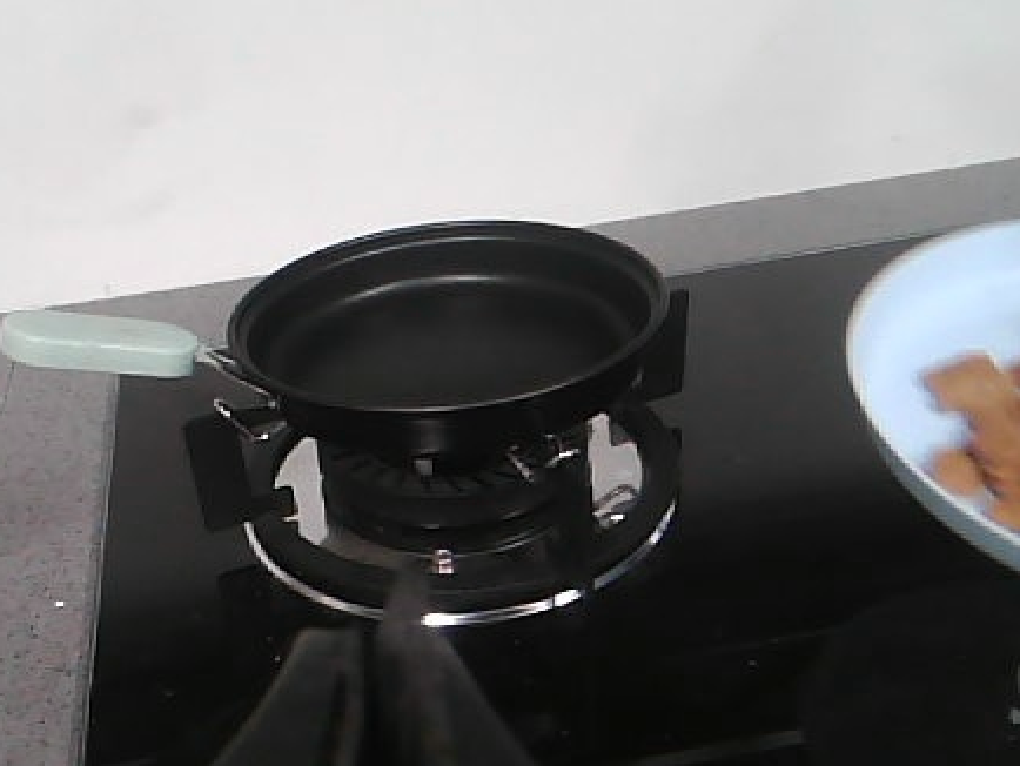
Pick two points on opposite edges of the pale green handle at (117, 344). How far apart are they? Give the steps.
Real size ≈ 6.3 cm
Edges: (0, 334), (196, 352)
Size in pixels = √((196 - 0)² + (352 - 334)²) = 197 px
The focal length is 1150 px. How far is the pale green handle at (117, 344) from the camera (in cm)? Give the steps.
Distance = focal length · real size / size in pixels = 1150 · 6.3 / 197 = 36.8 cm
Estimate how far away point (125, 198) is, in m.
0.67
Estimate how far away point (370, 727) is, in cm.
10.7
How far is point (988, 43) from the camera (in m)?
0.71
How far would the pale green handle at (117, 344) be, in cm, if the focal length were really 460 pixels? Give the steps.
Distance = focal length · real size / size in pixels = 460 · 6.3 / 197 = 14.7 cm
